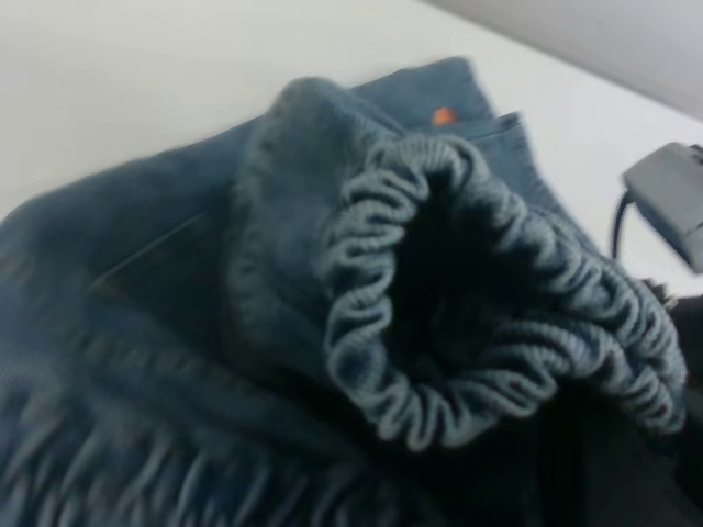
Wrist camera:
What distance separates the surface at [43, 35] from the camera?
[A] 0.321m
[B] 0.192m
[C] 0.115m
A
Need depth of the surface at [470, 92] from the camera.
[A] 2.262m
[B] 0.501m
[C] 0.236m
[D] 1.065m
B
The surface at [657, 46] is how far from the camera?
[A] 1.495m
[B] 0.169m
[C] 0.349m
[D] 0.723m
D
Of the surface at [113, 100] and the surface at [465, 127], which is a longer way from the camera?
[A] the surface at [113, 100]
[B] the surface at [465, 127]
B
